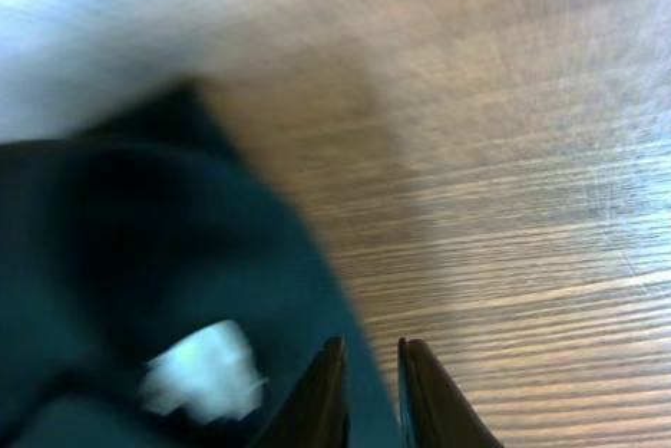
[request] Is the black fabric at (115,240) right of the gripper or left of it?
[reply] left
[request] What forward distance along the tool axis separates the fingertips from the black fabric at (115,240), in millimeters? Just the number.
[reply] 58
